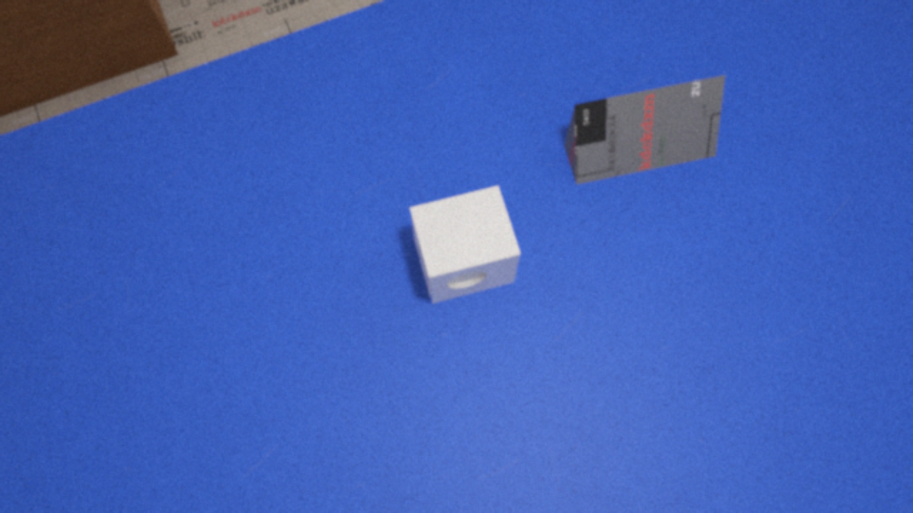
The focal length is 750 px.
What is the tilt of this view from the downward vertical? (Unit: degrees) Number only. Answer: 21
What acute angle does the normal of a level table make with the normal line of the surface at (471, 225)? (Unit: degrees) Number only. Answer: 0
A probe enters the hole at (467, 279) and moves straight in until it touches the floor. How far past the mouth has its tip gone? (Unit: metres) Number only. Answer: 0.005
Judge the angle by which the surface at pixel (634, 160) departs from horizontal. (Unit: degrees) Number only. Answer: 59
